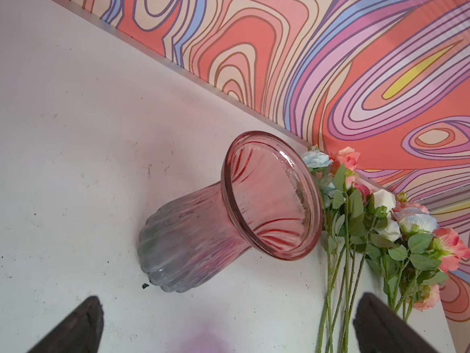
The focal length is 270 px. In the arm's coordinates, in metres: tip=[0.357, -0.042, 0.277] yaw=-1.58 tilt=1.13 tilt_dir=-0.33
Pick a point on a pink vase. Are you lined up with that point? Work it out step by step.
Pink vase: pixel (215, 230)
Going straight down, the gripper lands at: (84, 335)
Error right in the picture ≈ 0.058 m
Error up in the picture ≈ 0.069 m
Picture right, in the arm's axes = (cos(yaw), sin(yaw)) = (cos(-1.58), sin(-1.58)) = (-0.009, -1.000)
Picture up, in the arm's axes = (-sin(yaw), cos(yaw)) = (1.000, -0.009)
Move = error right * picture right + error up * picture up = 0.058 * (-0.009, -1.000) + 0.069 * (1.000, -0.009) = (0.068, -0.059) m
New position = tip + move = (0.357, -0.042) + (0.068, -0.059) = (0.425, -0.101) m
Distance to move = sqrt(0.068^2 + (-0.059)^2) = 0.090 m
Lined up (within 0.02 m)? 0.090 >= 0.02, so no
